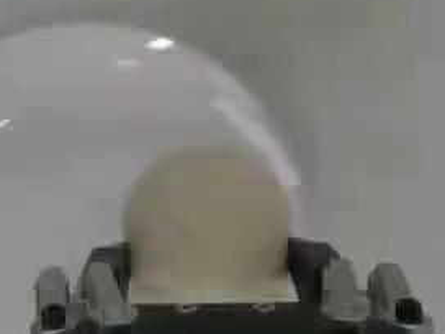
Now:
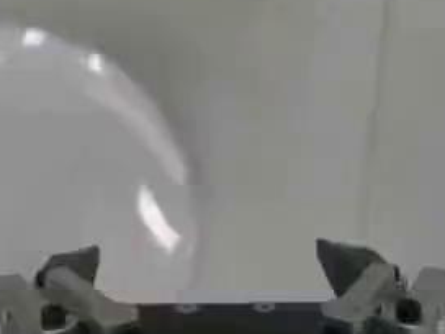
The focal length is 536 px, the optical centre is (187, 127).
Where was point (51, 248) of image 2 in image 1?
[160, 265]
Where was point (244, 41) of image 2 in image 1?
[367, 41]
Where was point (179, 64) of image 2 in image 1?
[296, 66]
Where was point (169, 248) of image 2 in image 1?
hidden
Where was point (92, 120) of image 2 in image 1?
[205, 127]
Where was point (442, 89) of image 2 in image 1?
out of view
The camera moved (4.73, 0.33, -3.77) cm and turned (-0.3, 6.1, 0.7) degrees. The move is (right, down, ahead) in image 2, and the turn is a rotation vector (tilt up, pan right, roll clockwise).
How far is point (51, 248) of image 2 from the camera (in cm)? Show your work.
In image 1: (160, 265)
Lens distortion: small
With the camera's turn undone = (160, 265) rotated by (0.3, -6.1, -0.7) degrees = (104, 264)
Shift in x = 104 - 51 = 53 px
Pixels from centre = 104 - 187 = -83 px
Depth = (focal length × move right - pixels from centre × move ahead) / shift = (536 × 4.73 - (-83) × (-3.77)) / 53 = (2535.28 - 312.91) / 53 = 2222.37 / 53 = 41.9 cm
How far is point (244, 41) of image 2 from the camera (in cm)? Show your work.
In image 1: (367, 41)
Lens distortion: small
With the camera's turn undone = (367, 41) rotated by (0.3, -6.1, -0.7) degrees = (305, 39)
Shift in x = 305 - 244 = 61 px
Pixels from centre = 305 - 187 = 118 px
Depth = (focal length × move right - pixels from centre × move ahead) / shift = (536 × 4.73 - 118 × (-3.77)) / 61 = (2535.28 - (-444.86)) / 61 = 2980.14 / 61 = 48.9 cm
